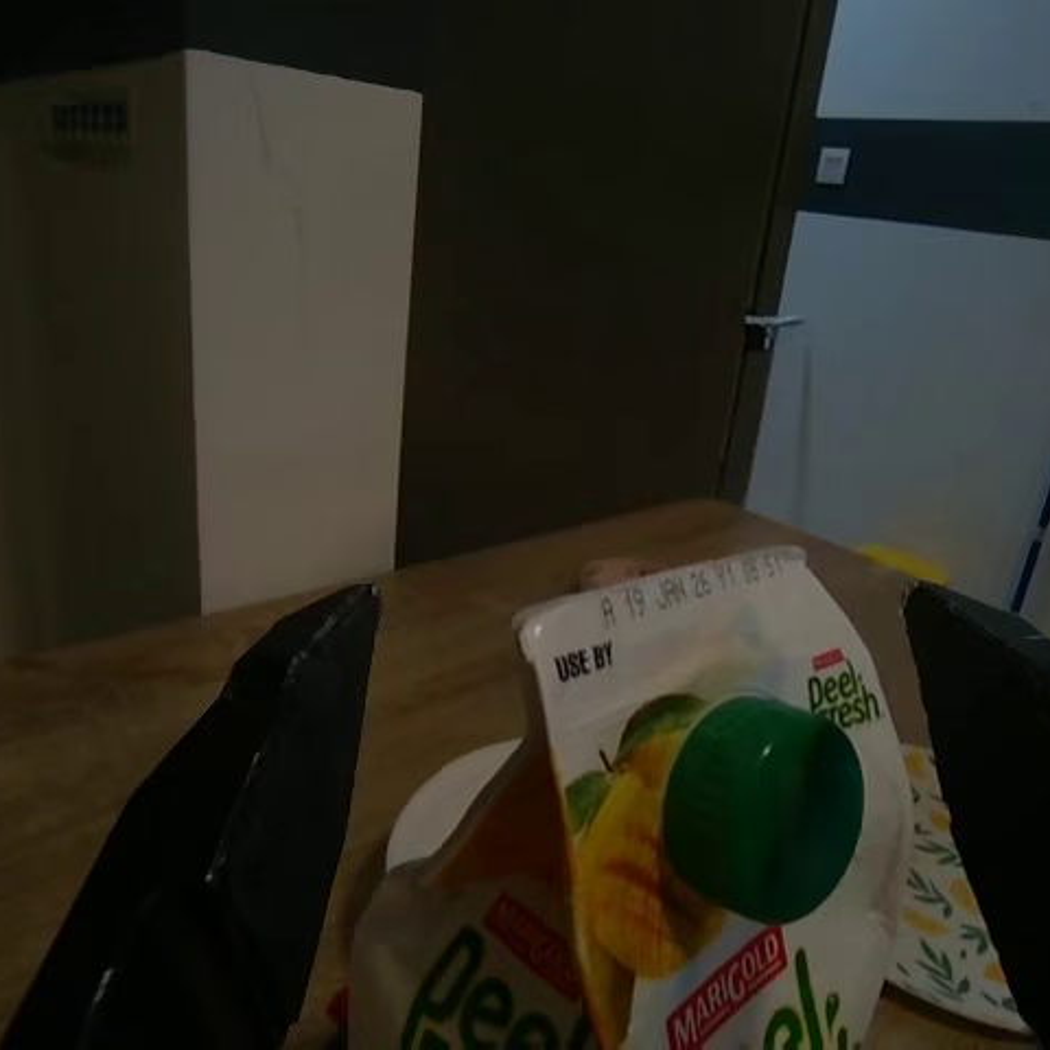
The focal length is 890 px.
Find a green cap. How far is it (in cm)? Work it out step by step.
Pixel: (764, 792)
Edge pixels: (729, 909), (796, 710)
Span in the image = sqrt((796 - 729)^2 + (909 - 710)^2) = 210 px
Physical span: about 2.6 cm
Distance from the camera = focal length * physical span / span in the image = 890 * 2.6 / 210 = 11.0 cm
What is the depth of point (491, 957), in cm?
12.9
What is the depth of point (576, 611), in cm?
11.1
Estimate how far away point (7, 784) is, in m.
0.375
